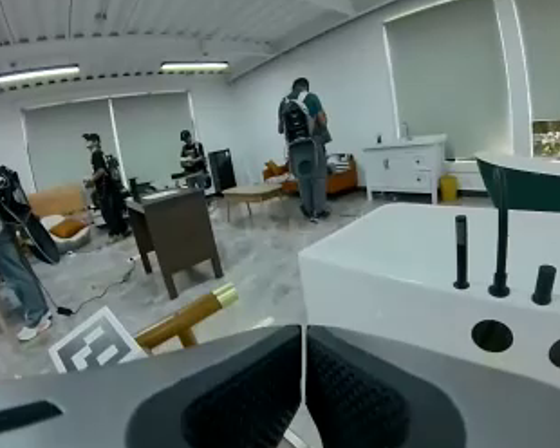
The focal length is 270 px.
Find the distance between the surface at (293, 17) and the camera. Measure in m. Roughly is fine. 3.32m
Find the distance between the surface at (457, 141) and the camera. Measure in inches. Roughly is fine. 117in
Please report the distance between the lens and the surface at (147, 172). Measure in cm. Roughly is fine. 499cm
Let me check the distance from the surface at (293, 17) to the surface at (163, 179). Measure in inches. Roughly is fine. 147in
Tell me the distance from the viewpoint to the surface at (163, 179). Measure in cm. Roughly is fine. 516cm
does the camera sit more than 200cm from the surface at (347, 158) yes
